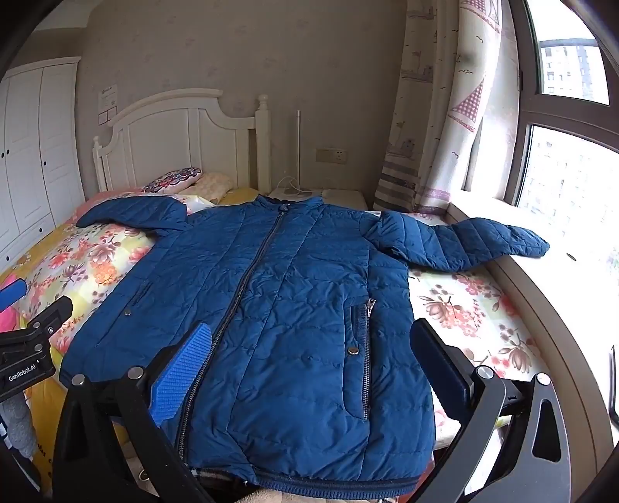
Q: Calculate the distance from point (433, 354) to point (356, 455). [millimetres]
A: About 167 millimetres.
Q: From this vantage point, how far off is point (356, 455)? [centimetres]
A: Maybe 16.3 centimetres.
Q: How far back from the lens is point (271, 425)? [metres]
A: Depth: 0.187 metres.
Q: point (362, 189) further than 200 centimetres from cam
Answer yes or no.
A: No
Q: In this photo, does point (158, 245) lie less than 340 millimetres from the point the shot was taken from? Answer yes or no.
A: No
